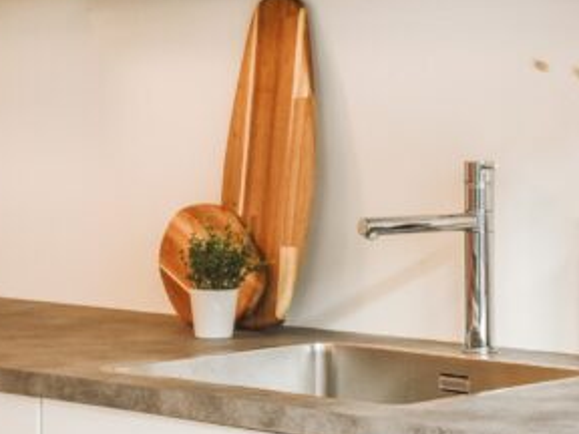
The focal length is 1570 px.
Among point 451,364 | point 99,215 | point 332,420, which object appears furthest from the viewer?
point 99,215

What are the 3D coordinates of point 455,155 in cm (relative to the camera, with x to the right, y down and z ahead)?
(25, -9, 238)

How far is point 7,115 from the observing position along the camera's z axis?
3.06 metres

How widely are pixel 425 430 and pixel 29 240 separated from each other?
1500 millimetres

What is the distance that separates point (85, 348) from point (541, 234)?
2.27 ft

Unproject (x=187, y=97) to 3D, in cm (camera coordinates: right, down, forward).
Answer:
(-18, -21, 275)

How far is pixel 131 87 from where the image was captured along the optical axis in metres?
2.83

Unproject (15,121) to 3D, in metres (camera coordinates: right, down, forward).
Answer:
(-0.53, -0.18, 3.05)

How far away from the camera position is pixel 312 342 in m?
2.44

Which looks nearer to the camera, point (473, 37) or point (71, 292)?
point (473, 37)

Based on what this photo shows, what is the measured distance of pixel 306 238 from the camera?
256 cm

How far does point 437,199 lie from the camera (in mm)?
2411

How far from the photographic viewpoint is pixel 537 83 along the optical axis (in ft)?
7.48

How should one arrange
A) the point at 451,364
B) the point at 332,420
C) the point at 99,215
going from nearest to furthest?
the point at 332,420, the point at 451,364, the point at 99,215

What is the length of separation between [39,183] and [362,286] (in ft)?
2.59

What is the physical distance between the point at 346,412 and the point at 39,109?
141cm

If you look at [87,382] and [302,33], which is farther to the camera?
[302,33]

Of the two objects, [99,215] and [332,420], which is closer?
[332,420]

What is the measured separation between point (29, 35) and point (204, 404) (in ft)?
4.26

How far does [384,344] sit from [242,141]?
43 cm

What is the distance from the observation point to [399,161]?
2458 millimetres

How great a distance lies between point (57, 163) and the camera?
2.97 meters

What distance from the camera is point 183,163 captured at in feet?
9.05
